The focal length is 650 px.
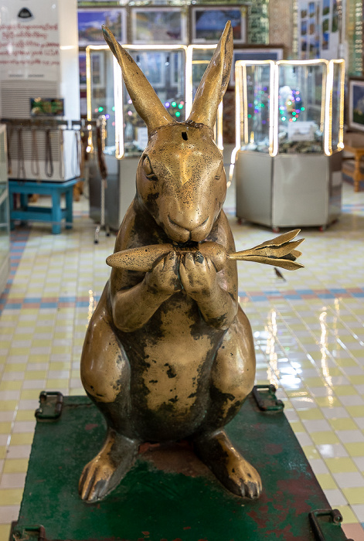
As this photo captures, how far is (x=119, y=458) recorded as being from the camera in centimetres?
200

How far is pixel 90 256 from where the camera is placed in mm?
6168

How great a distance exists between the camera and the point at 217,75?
1725 mm

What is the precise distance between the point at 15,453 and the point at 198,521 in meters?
1.41

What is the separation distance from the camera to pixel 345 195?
29.4 feet

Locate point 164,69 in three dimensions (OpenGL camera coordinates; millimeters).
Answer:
(-181, 2044, -6645)

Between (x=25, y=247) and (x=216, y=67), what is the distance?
507cm

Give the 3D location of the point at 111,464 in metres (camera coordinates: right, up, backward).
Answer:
(-0.21, -0.59, -1.97)

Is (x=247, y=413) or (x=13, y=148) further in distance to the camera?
(x=13, y=148)

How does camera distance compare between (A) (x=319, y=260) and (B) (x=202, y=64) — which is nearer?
(A) (x=319, y=260)

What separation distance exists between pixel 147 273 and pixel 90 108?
5.67 metres

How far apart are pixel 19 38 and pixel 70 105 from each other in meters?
0.84

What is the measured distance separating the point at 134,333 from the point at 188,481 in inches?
20.3

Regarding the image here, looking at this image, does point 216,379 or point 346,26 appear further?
point 346,26

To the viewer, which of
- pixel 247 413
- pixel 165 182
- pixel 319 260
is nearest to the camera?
pixel 165 182

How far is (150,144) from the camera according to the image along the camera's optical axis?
164 centimetres

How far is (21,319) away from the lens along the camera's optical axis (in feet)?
15.1

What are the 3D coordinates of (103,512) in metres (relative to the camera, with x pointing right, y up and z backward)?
(-0.22, -0.69, -1.87)

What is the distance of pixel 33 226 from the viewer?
7.44m

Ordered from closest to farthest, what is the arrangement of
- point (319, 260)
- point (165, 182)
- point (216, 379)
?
point (165, 182)
point (216, 379)
point (319, 260)

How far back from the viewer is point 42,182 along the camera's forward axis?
6.98m

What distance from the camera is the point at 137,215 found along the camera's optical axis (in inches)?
70.1

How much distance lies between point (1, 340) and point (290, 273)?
103 inches
